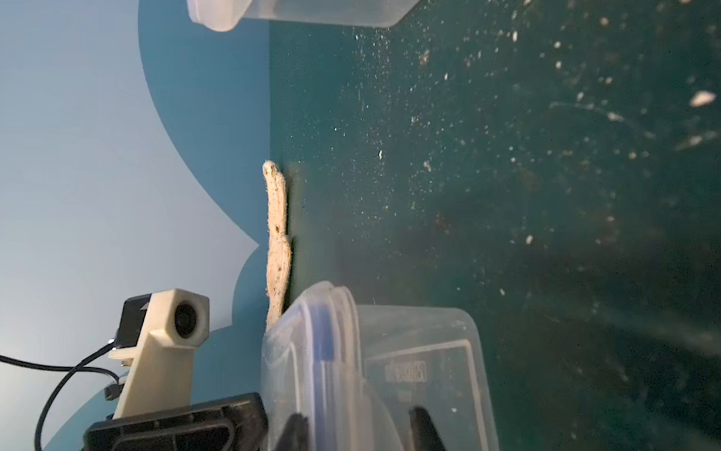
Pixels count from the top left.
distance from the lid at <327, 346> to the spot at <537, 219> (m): 0.06
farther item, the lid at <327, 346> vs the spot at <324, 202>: spot at <324, 202>
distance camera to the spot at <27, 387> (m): 0.55
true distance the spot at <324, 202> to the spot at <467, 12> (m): 0.19
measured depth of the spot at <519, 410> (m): 0.11
